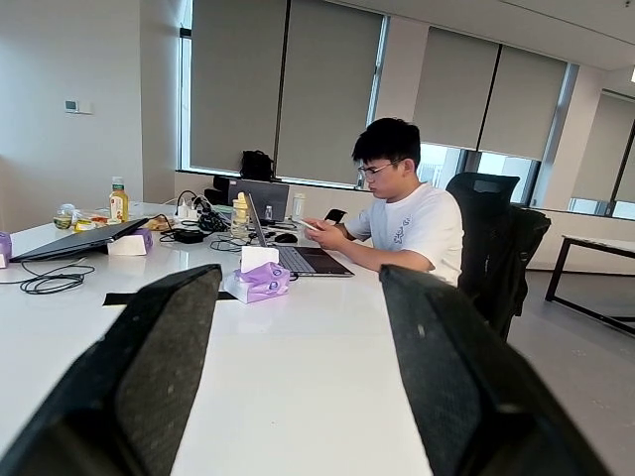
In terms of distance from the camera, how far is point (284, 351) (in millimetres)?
475

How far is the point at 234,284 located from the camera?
0.657 metres

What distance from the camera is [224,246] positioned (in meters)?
1.063

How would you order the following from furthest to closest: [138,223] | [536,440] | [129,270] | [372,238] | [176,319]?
[372,238]
[138,223]
[129,270]
[176,319]
[536,440]

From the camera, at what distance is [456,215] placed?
3.411ft

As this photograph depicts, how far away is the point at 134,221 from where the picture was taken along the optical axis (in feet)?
3.115

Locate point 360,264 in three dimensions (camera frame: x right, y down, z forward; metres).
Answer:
(0.175, 0.028, 1.000)

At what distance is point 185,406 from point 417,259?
0.951m

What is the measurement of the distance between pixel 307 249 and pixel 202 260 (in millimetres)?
387

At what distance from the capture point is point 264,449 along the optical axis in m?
0.305

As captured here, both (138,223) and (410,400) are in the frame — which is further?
(138,223)

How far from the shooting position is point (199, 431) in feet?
1.038

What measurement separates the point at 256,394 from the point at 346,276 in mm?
539

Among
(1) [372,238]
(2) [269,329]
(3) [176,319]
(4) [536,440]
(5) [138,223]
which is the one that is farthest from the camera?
(1) [372,238]

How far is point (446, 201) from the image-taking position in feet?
3.428

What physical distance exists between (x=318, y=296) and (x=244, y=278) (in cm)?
18.4

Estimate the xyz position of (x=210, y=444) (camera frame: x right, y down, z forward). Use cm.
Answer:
(-9.7, 19.0, 30.3)

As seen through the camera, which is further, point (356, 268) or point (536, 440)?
point (356, 268)

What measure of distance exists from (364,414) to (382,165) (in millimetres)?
863

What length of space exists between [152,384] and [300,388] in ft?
1.202

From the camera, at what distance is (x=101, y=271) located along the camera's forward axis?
0.715m

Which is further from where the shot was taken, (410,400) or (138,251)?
(138,251)

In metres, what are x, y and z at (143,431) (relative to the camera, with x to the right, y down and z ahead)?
(-0.034, 0.036, 0.062)
